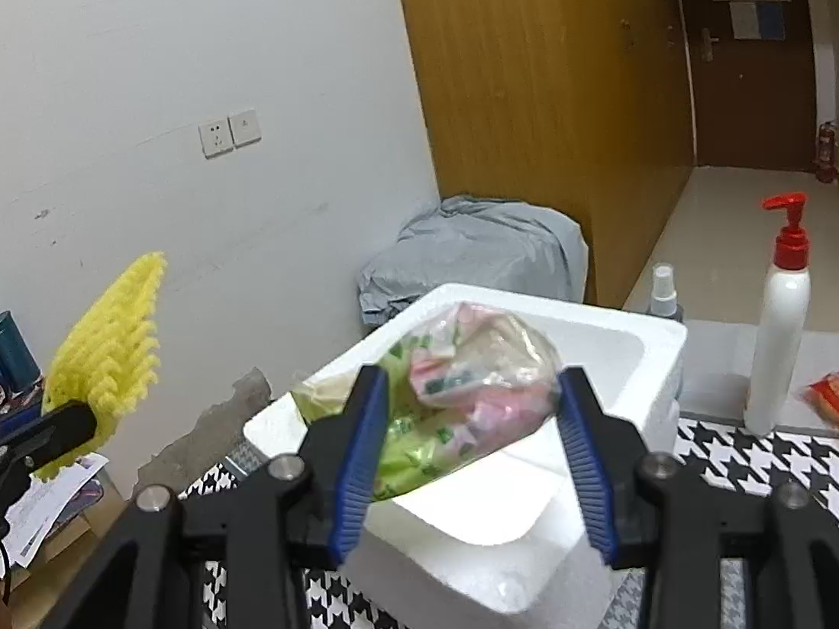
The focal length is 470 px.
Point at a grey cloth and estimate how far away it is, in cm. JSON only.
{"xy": [506, 245], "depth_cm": 136.8}
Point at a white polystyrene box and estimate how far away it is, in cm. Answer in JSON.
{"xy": [480, 559], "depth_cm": 13.3}
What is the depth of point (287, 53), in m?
1.146
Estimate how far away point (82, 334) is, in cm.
12.7
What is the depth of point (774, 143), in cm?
307.2
